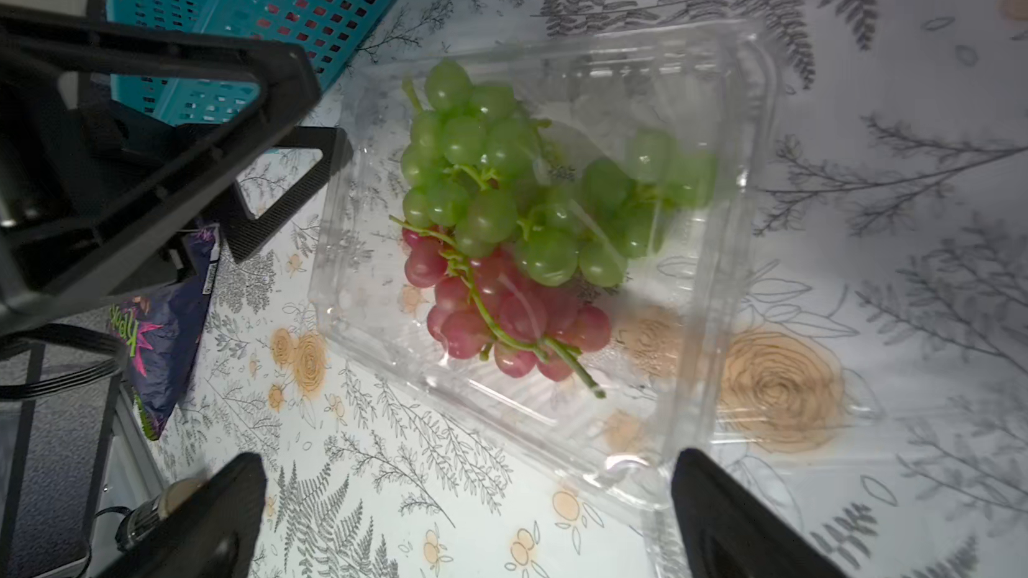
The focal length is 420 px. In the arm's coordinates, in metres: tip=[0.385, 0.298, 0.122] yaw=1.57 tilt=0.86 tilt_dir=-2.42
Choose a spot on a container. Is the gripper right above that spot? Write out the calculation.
Container: at (687, 82)
Going straight down, the gripper lands at: (619, 394)
Gap right in the picture: about 0.035 m
Gap up in the picture: about 0.121 m
Picture right, in the arm's axes = (cos(yaw), sin(yaw)) = (cos(1.57), sin(1.57)) = (0.001, 1.000)
Picture up, in the arm's axes = (-sin(yaw), cos(yaw)) = (-1.000, 0.001)
Move = gap right * picture right + gap up * picture up = 0.035 * (0.001, 1.000) + 0.121 * (-1.000, 0.001) = (-0.121, 0.035) m
Target = tip + move = (0.385, 0.298) + (-0.121, 0.035) = (0.264, 0.333) m
Distance to move = sqrt((-0.121)^2 + 0.035^2) = 0.126 m
Lined up (within 0.02 m)? 0.126 >= 0.02, so no
